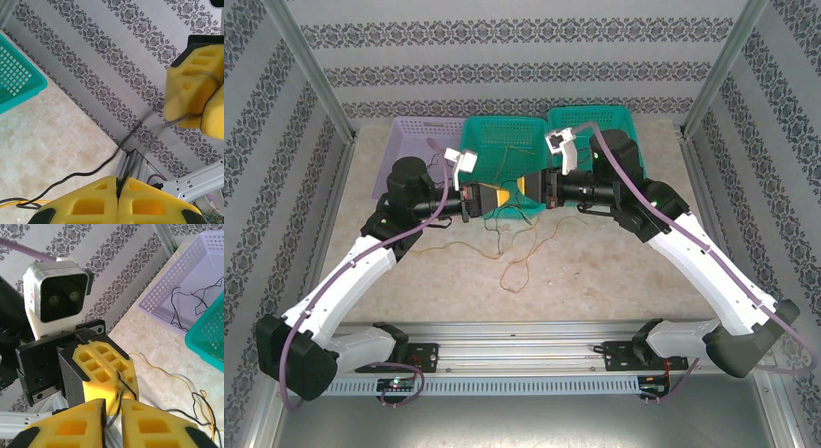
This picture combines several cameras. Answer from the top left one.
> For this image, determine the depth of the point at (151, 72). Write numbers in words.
Seventy centimetres.
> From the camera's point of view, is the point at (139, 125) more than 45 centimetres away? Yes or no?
Yes.
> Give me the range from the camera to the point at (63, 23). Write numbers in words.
Seventy-two centimetres.
